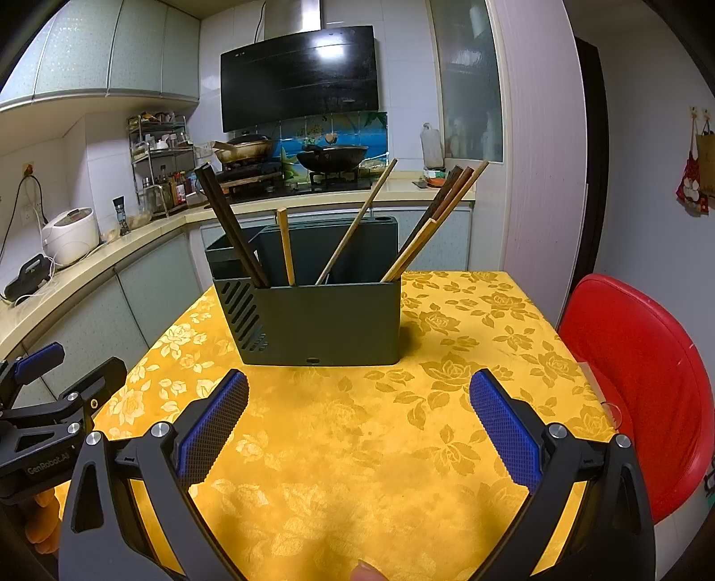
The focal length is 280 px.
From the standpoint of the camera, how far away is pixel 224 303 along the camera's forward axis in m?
0.297

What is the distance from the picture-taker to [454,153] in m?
1.131

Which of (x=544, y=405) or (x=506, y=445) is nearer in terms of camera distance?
(x=506, y=445)

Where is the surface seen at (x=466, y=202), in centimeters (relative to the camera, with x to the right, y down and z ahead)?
(41.1, -35.2, 92.8)

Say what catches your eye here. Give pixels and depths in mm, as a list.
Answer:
- holder (331, 322): 301 mm

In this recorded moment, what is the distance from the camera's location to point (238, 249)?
0.242m

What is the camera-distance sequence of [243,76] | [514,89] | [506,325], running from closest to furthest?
[506,325]
[514,89]
[243,76]

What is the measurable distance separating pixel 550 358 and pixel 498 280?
239 millimetres

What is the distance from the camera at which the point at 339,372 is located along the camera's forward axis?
1.069ft

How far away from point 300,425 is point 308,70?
1.494 meters

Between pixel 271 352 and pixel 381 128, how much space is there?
1.380m

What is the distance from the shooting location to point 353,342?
12.41 inches

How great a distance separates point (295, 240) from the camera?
0.299 metres

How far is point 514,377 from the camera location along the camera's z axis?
0.934ft

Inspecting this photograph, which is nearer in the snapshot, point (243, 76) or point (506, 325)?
point (506, 325)

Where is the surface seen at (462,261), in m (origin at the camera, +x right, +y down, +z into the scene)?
(0.425, -0.143, 1.043)

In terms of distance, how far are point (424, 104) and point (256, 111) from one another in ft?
2.937

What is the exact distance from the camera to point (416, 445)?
0.228 metres
